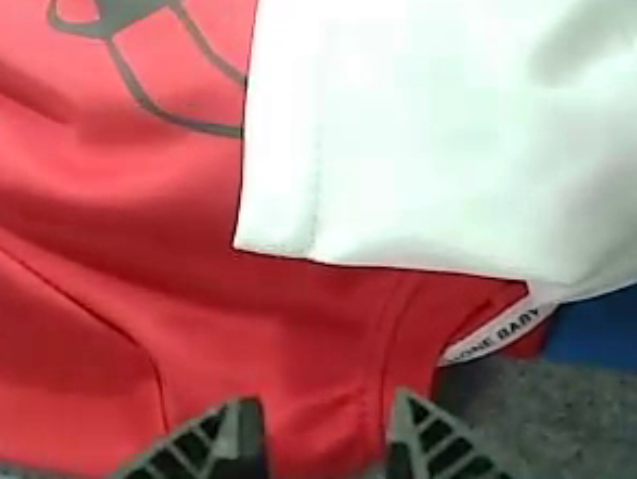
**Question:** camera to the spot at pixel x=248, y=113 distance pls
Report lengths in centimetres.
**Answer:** 22.3 cm

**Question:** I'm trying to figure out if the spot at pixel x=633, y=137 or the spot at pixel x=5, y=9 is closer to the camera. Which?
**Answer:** the spot at pixel x=633, y=137

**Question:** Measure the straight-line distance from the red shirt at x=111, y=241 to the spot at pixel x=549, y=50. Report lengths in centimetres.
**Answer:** 11.8 cm

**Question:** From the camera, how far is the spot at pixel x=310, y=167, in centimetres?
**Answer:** 21.4 cm

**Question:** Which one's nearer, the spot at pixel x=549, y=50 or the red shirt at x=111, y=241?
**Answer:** the spot at pixel x=549, y=50

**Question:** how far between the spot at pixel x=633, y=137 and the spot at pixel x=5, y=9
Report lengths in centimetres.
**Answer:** 16.7 cm

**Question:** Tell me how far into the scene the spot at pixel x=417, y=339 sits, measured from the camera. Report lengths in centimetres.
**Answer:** 24.2 cm

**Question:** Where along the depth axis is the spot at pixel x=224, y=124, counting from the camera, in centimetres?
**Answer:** 22.7 cm

